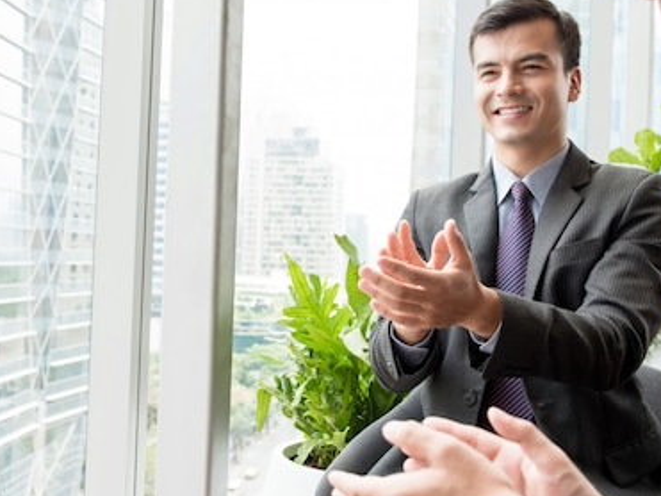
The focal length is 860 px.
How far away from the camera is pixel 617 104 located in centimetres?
486

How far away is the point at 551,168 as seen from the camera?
2.14m

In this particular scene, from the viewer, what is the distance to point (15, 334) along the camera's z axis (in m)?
1.67

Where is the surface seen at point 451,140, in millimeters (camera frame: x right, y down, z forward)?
(474, -423, 3388)

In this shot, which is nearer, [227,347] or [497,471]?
[497,471]

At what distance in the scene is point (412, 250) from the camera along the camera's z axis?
6.17ft

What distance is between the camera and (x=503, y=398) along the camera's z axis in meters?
1.99

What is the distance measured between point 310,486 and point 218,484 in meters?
0.22

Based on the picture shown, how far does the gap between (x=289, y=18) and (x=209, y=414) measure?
4.10 feet

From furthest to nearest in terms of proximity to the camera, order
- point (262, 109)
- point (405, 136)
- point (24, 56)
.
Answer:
1. point (405, 136)
2. point (262, 109)
3. point (24, 56)

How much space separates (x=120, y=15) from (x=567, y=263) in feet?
3.85

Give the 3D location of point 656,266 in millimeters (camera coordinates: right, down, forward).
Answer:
(739, 42, 1988)

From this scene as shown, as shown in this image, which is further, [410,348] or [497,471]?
[410,348]

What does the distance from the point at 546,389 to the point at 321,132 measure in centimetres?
118

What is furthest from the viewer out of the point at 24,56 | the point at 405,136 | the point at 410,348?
the point at 405,136

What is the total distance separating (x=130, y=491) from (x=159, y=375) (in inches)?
11.6

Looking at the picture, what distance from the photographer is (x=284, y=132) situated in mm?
2612

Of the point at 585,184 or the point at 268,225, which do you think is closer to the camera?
the point at 585,184

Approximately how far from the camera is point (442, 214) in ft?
7.21

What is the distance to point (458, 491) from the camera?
1.02m

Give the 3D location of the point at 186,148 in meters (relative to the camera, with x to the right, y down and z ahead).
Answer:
(-0.34, -0.23, 1.98)

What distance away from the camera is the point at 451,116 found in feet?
11.1

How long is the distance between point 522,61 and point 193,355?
1.10 m
